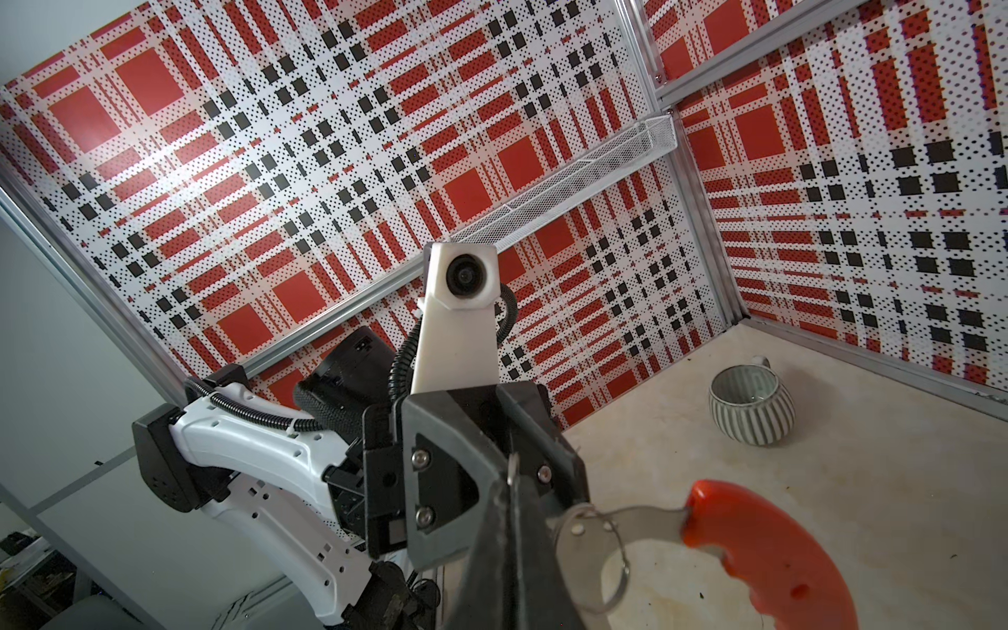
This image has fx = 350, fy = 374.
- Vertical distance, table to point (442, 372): 15.5 in
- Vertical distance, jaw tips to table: 15.1 in
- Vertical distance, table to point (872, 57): 14.9 in
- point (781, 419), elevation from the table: 1.6 in
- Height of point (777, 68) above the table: 16.1 in
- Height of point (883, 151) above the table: 10.9 in
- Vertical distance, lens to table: 17.8 in
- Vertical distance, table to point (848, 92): 13.9 in
